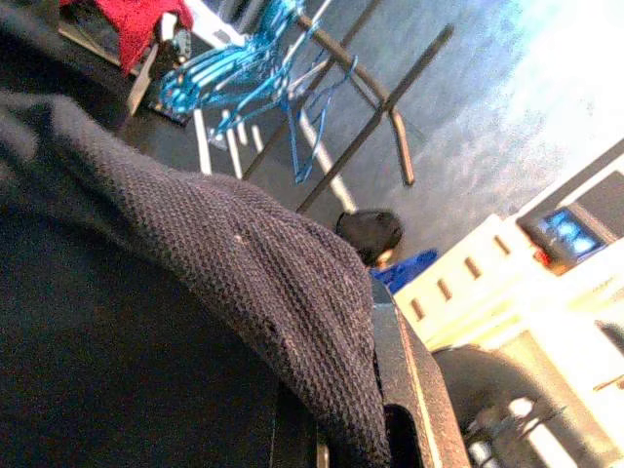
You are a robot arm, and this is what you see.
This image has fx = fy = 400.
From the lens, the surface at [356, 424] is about 0.057 m away.
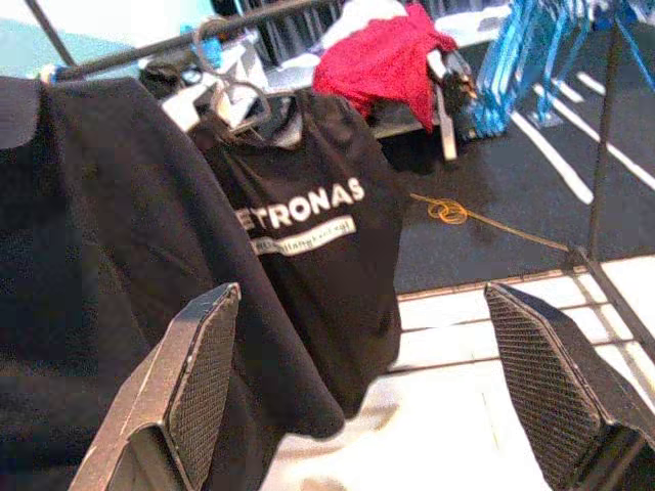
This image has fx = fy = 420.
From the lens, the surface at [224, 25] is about 0.520 m away.
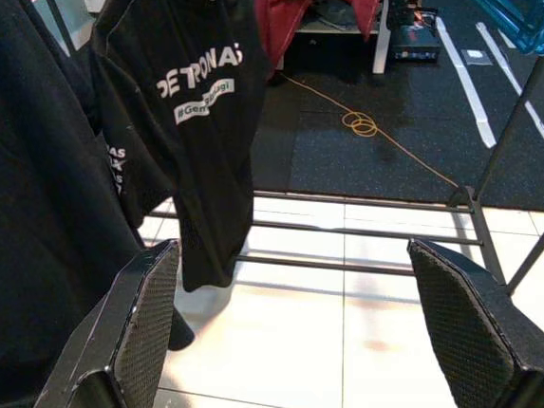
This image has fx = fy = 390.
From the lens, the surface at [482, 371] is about 0.077 m away.
